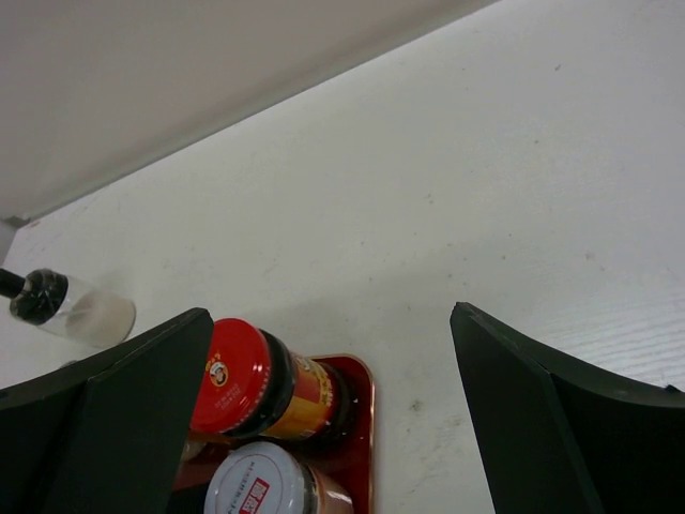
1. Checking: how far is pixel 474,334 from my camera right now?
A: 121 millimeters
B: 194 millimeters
A
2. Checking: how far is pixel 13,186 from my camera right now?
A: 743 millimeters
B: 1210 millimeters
A
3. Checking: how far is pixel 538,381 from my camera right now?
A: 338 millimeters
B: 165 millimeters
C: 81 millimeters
C
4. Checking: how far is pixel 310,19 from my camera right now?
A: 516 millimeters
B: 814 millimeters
A
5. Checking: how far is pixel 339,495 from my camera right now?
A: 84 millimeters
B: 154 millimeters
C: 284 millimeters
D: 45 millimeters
C
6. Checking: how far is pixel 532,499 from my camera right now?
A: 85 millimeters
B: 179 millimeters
A
